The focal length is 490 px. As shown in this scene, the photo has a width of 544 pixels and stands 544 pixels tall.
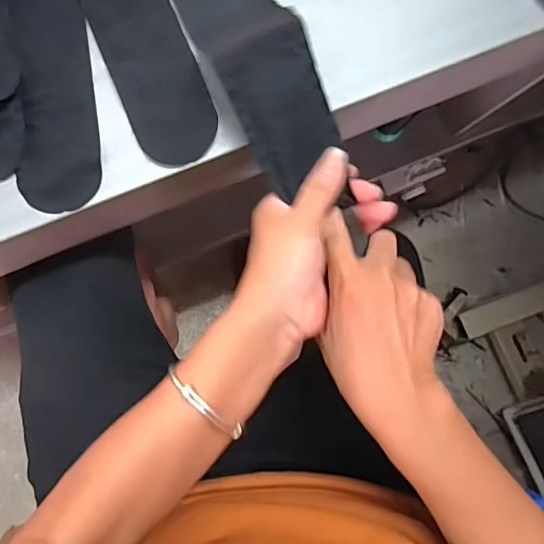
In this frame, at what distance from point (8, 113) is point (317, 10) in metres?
0.262

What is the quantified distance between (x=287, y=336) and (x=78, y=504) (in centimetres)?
16.6

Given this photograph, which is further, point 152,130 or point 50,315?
point 50,315

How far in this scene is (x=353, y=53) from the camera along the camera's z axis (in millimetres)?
410

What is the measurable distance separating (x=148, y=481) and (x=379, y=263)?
211 mm

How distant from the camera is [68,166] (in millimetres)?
352

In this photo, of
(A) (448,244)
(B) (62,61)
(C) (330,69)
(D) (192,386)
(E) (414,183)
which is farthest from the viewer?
(A) (448,244)

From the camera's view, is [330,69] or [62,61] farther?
[330,69]

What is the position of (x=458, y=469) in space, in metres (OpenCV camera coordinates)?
(0.108, 0.118, 0.331)

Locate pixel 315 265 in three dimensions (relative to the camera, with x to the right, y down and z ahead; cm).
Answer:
(2.6, -0.5, 33.4)

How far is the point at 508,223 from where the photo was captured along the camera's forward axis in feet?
3.987

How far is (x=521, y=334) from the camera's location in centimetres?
113.9

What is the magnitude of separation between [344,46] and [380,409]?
0.924 feet

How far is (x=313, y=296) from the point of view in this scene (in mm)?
336

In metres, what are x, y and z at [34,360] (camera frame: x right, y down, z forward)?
(-0.230, 0.085, 0.448)

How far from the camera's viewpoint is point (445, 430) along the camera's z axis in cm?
33.2

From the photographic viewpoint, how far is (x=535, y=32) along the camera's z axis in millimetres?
435

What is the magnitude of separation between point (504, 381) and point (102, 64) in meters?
1.072

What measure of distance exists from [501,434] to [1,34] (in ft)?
3.857

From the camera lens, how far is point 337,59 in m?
0.404

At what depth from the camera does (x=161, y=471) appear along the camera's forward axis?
1.010 ft

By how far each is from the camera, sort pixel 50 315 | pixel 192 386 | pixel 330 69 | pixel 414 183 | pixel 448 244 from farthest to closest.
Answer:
pixel 448 244, pixel 414 183, pixel 50 315, pixel 330 69, pixel 192 386
